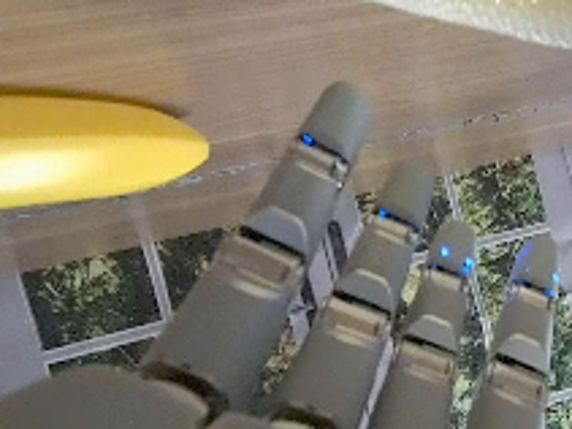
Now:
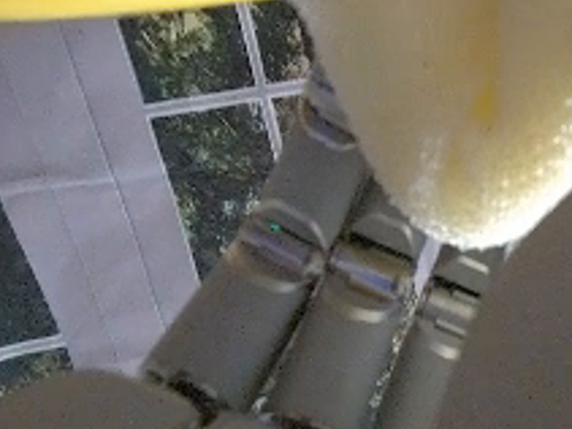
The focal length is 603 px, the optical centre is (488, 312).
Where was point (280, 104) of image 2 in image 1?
hidden
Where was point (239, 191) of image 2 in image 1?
hidden
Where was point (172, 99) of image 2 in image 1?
[73, 342]
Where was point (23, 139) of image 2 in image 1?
out of view
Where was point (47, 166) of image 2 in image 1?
out of view
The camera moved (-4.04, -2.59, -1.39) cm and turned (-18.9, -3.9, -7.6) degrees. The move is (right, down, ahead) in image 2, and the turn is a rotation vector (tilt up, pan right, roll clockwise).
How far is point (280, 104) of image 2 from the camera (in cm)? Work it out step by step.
Same point in image 1: hidden, so can't triangulate
Depth by eye: about 65.0 cm
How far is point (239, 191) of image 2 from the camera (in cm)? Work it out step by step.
Same point in image 1: hidden, so can't triangulate
Depth by eye: about 66.8 cm
